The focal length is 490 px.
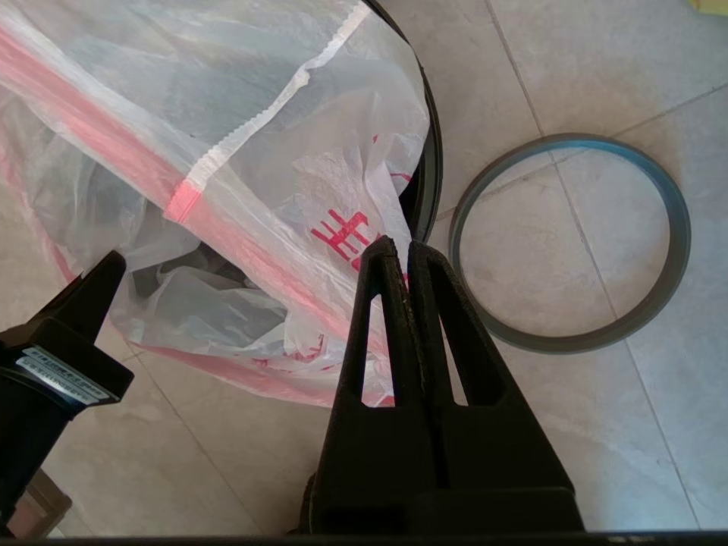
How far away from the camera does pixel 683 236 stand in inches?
20.16

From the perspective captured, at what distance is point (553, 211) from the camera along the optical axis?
538 millimetres

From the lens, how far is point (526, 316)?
58.7 cm

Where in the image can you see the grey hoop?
(669, 258)

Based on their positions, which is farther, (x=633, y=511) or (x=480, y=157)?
(x=633, y=511)

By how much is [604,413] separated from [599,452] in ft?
0.204

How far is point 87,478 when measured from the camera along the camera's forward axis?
812 millimetres

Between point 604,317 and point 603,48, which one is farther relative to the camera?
point 604,317

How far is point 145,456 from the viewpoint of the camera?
773mm

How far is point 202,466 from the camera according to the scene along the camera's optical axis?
0.760 metres

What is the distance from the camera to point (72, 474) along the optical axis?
0.813 meters

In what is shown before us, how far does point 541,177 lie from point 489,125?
80mm

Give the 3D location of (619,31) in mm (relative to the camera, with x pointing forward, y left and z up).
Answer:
(466, -248, 234)

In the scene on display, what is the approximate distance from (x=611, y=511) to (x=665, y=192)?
0.449 m

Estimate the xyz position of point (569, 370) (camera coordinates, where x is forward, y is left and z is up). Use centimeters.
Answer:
(60.4, -25.6, -12.1)

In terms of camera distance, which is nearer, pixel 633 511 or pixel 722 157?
pixel 722 157

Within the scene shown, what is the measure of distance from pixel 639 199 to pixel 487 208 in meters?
0.161

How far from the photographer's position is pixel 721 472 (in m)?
0.622
